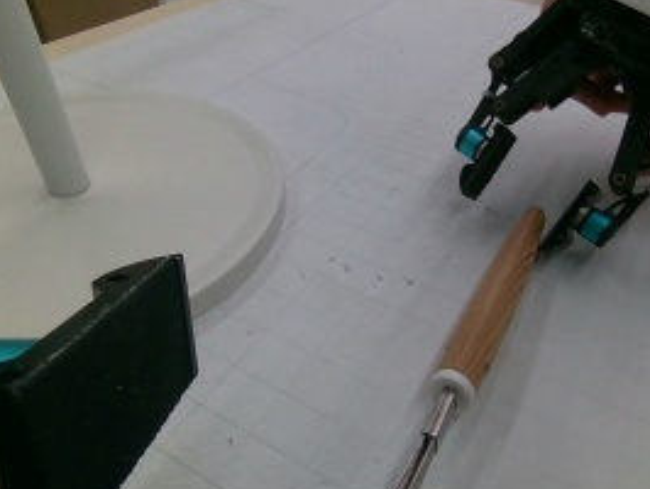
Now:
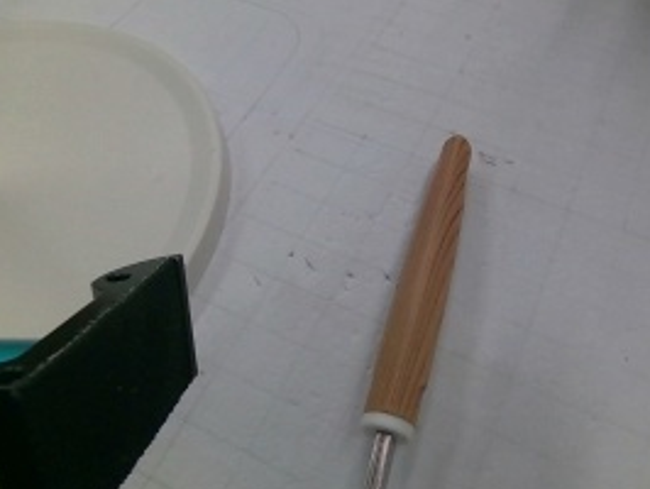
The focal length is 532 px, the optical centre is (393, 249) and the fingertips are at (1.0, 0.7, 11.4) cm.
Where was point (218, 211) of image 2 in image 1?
[274, 225]
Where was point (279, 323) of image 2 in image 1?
[318, 305]
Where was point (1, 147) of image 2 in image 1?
[108, 163]
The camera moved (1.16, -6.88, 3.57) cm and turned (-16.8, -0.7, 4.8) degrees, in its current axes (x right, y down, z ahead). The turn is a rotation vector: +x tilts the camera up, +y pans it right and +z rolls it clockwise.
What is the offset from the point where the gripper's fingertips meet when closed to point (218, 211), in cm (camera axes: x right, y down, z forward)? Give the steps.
Same point in image 1: (274, 225)
Lens distortion: small
With the camera's turn undone = (274, 225) rotated by (16.8, 0.7, -4.8) degrees = (266, 73)
Parallax in y = 73 − 211 = -138 px
Pixels from centre = 73 − 249 = -176 px
Depth = (focal length × move down − pixels from centre × move ahead) / parallax = (532 × (-6.88) − (-176) × 3.57) / (-138) = (-3660.16 − (-628.32)) / (-138) = -3031.84 / (-138) = 22.0 cm
Right of the camera = (x − centre x) × depth / focal length = (218 − 393) × 22.0 / 532 = -7.2 cm
Down from the camera = (y − centre y) × depth / focal length = (211 − 249) × 22.0 / 532 = -1.6 cm
From the fingertips = (right, down, depth) − fingertips = (-7.2, -1.6, 22.0) − (1.0, 0.7, 11.4) = (-8.2, -2.3, 10.6) cm
Would the fingertips close on that exact spot? no
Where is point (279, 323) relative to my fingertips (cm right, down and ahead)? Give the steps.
Same point in image 1: (318, 305)
Lens distortion: small
With the camera's turn undone = (318, 305) rotated by (16.8, 0.7, -4.8) degrees = (322, 154)
Parallax in y = 154 − 323 = -169 px
Pixels from centre = 154 − 249 = -95 px
Depth = (focal length × move down − pixels from centre × move ahead) / parallax = (532 × (-6.88) − (-95) × 3.57) / (-169) = (-3660.16 − (-339.15)) / (-169) = -3321.01 / (-169) = 19.7 cm
Right of the camera = (x − centre x) × depth / focal length = (279 − 393) × 19.7 / 532 = -4.2 cm
Down from the camera = (y − centre y) × depth / focal length = (323 − 249) × 19.7 / 532 = 2.7 cm
From the fingertips = (right, down, depth) − fingertips = (-4.2, 2.7, 19.7) − (1.0, 0.7, 11.4) = (-5.2, 2.0, 8.3) cm
Would the fingertips close on that exact spot? no
